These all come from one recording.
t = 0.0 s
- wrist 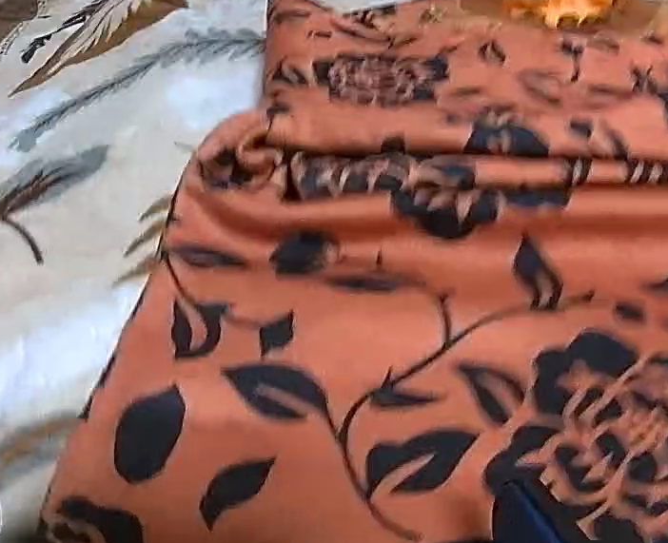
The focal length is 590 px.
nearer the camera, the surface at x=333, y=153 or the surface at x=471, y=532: The surface at x=471, y=532.
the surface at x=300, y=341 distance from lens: 168 mm.
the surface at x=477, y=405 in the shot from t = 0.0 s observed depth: 149 mm.
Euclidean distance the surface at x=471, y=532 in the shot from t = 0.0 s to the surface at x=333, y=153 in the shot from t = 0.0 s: 154 mm.
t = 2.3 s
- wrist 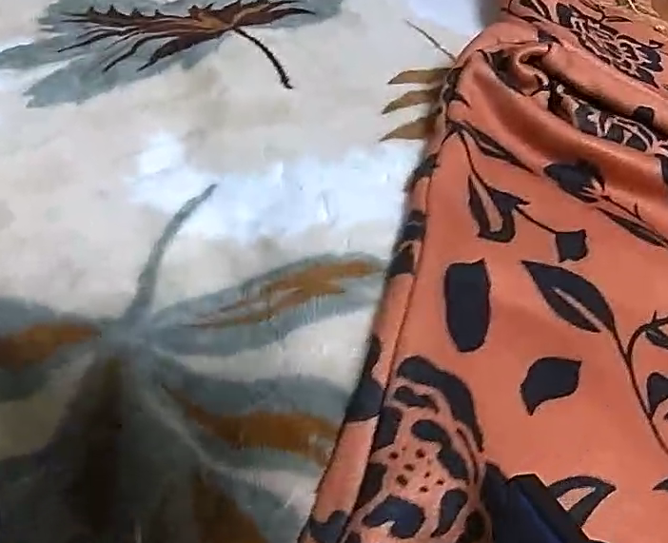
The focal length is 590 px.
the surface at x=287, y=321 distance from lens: 143 mm.
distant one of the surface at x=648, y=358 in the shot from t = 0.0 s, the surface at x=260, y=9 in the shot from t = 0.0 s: The surface at x=260, y=9 in the shot from t = 0.0 s.
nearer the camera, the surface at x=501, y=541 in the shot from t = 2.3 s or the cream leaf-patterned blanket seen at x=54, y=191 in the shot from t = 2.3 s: The surface at x=501, y=541 in the shot from t = 2.3 s.
